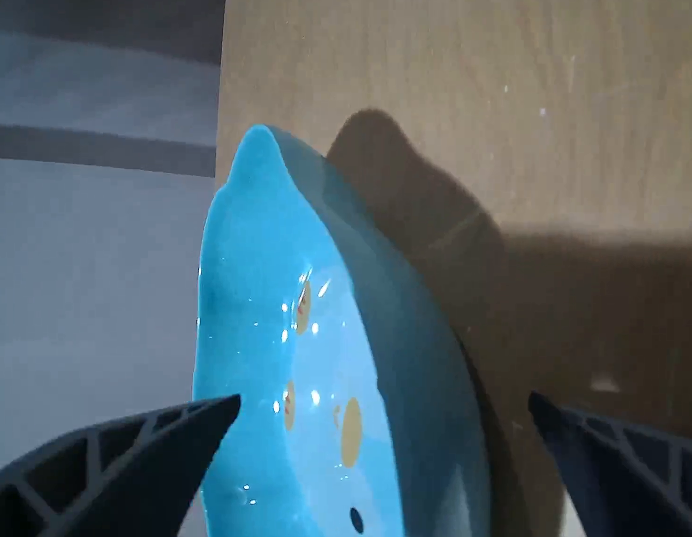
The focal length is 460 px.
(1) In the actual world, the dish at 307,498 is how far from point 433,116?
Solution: 20.6 centimeters
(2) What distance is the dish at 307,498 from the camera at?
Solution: 24.4 centimeters
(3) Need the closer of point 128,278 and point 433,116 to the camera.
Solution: point 433,116
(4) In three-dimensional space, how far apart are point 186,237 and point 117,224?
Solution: 19.8 centimeters
